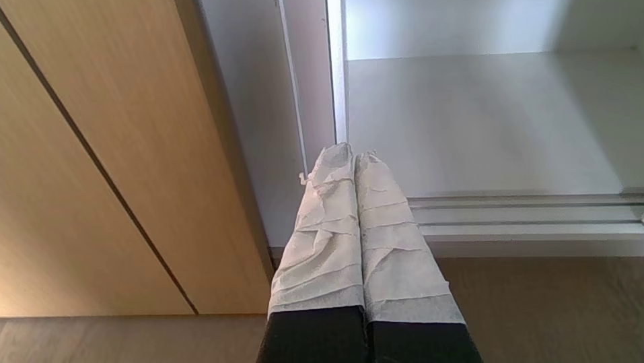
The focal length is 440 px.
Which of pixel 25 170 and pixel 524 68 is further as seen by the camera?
pixel 524 68

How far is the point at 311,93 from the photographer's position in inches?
23.19

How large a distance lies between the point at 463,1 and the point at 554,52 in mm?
296

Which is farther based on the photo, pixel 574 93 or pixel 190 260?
pixel 574 93

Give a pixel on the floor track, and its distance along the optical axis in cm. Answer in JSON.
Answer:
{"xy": [535, 208], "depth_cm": 89.0}

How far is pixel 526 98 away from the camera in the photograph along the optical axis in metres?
1.071

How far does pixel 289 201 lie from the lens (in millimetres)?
749

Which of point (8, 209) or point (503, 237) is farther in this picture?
point (503, 237)

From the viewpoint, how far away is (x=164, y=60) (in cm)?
39.8

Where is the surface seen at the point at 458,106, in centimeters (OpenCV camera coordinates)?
(32.6, -17.9, 106.3)

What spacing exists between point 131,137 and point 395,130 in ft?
2.218

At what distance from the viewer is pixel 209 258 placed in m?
0.676

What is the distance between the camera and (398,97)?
1.094 meters

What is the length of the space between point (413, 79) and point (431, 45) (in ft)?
0.380

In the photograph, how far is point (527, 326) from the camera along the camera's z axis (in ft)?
2.617

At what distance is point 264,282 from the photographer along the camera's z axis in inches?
28.57

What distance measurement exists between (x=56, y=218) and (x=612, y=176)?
1020 millimetres

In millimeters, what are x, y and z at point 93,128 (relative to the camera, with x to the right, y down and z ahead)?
(-244, -56, 462)
